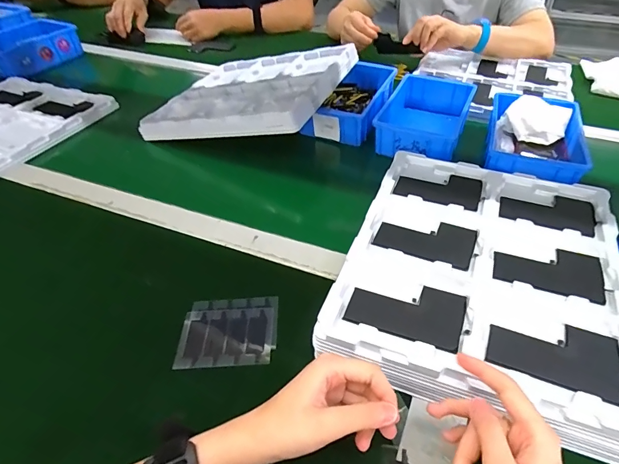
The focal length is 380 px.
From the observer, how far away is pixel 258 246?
0.492m

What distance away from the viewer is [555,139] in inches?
21.76

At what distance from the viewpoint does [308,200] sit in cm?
69.2

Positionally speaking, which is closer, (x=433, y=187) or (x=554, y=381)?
(x=554, y=381)

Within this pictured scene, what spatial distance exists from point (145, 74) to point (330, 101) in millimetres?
725

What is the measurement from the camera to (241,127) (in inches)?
22.40

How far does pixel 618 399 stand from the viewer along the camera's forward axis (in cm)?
28.3

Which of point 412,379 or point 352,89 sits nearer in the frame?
point 412,379

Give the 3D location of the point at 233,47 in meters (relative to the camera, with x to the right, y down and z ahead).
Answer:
(-0.199, -0.494, 1.040)

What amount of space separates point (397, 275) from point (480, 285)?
83 millimetres

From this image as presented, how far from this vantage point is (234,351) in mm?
393

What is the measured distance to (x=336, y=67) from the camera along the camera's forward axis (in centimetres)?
63.3

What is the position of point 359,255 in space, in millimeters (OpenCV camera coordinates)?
(55, 25, 404)

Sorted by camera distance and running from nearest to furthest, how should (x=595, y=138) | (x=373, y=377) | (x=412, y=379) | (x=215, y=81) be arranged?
(x=373, y=377) < (x=412, y=379) < (x=595, y=138) < (x=215, y=81)

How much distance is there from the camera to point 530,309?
1.135ft

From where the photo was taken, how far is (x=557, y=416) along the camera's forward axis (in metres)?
0.277

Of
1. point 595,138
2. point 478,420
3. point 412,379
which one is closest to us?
point 478,420

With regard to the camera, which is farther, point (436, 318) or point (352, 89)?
point (352, 89)

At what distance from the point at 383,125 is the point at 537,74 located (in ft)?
1.475

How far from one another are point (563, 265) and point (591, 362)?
0.365 feet

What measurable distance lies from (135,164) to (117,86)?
1.895 ft

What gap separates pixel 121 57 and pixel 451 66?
2.956 ft

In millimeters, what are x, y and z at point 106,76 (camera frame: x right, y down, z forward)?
(-565, -439, 1134)
